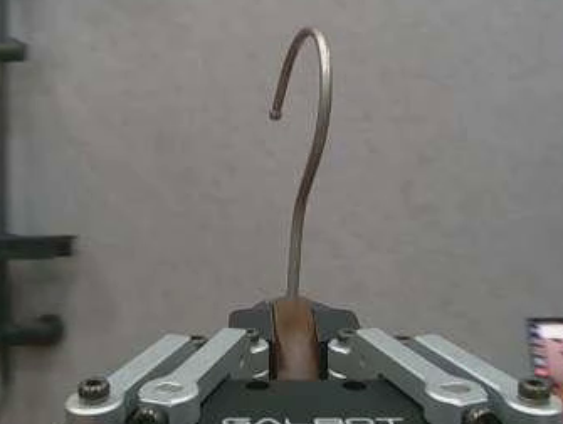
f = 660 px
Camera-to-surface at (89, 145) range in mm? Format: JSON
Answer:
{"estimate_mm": 1213}
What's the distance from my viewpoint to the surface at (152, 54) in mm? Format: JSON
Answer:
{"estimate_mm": 1194}
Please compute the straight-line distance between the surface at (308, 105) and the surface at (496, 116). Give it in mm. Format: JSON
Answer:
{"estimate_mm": 316}
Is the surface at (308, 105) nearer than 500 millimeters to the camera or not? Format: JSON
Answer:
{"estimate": false}
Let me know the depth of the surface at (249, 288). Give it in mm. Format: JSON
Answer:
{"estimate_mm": 1174}
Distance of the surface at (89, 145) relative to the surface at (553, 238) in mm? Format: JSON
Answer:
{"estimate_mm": 828}
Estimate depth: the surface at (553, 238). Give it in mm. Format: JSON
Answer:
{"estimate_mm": 1102}
